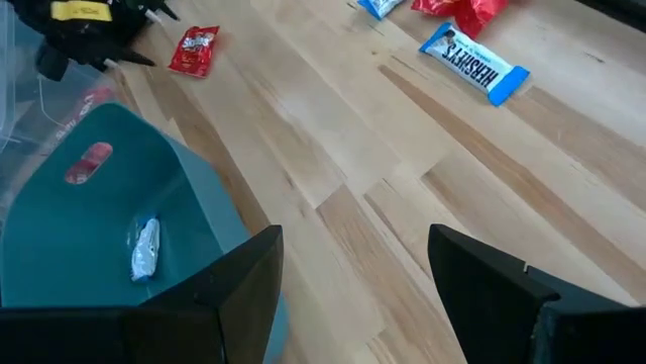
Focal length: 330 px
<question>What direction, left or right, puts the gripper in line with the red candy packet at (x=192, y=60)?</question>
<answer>Left</answer>
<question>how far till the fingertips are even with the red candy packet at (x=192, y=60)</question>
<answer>38.7 cm</answer>
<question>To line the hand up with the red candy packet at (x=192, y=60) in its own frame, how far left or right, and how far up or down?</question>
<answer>Left 20.2 cm; up 5.5 cm</answer>
